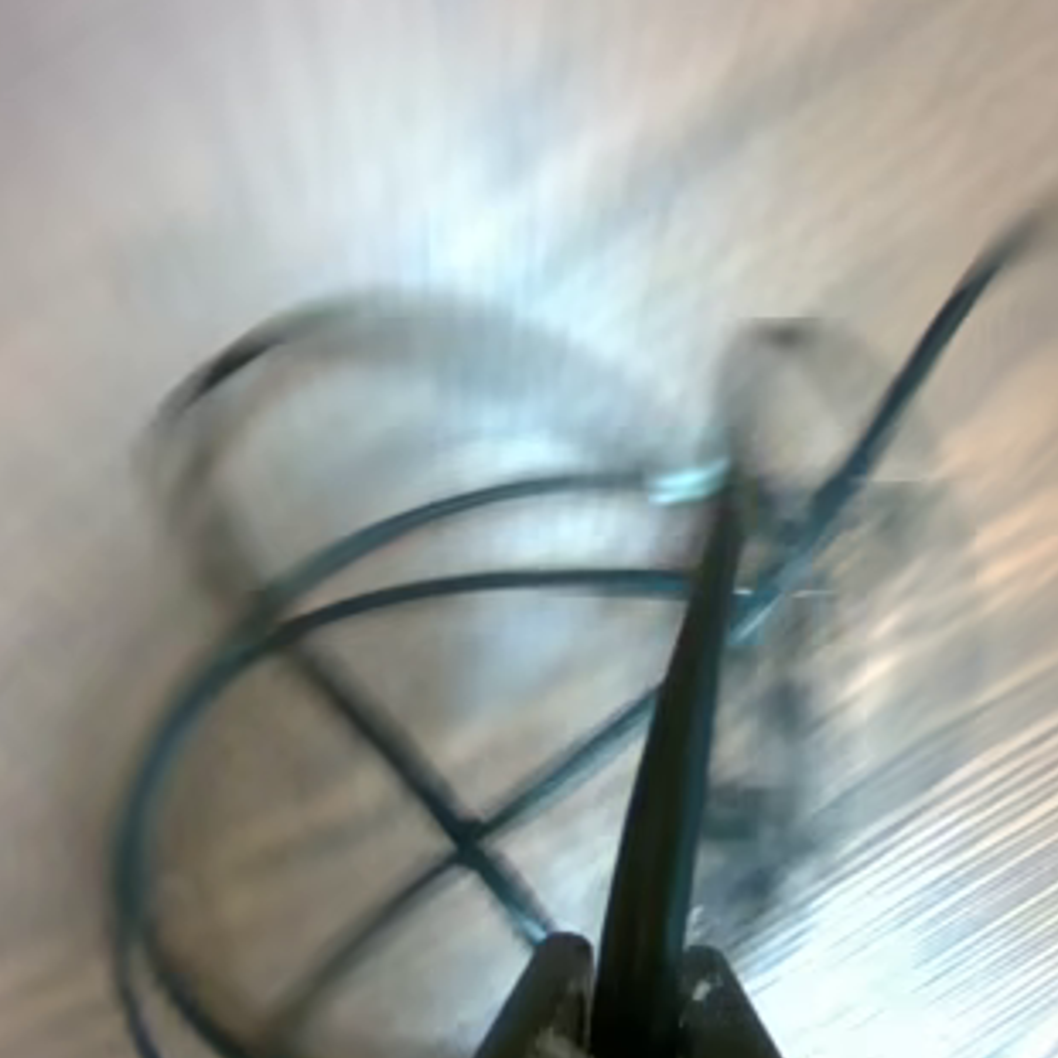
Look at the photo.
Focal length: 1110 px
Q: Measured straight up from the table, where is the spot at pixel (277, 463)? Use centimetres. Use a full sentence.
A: Measured up from the table, the spot at pixel (277, 463) is at 0.0 centimeters.
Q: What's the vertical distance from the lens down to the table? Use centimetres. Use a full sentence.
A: The lens's height over the table is 27.8 centimeters.
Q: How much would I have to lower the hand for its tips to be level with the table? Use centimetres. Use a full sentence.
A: To bring its tips level with the table, the hand must descend 18.7 centimeters.
